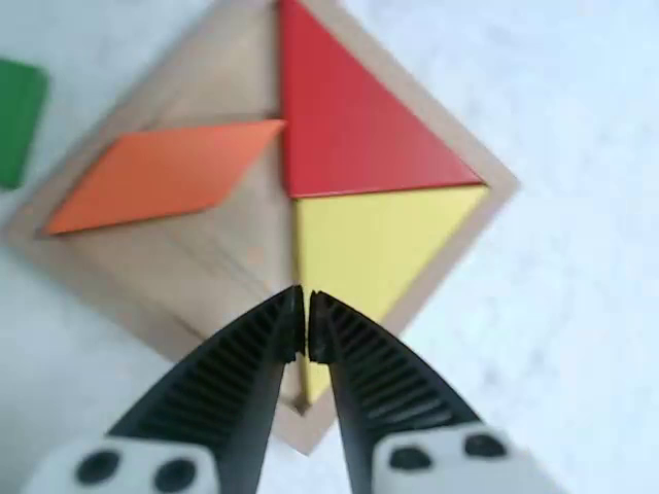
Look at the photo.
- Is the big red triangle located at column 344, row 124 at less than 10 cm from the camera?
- No
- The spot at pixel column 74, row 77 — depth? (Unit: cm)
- Around 14.5 cm.
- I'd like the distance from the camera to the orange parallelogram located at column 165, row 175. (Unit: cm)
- About 14.4 cm from the camera.
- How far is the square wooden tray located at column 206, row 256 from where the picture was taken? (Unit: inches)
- The square wooden tray located at column 206, row 256 sits about 6.0 in away.
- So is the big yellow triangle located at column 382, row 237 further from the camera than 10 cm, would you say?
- Yes
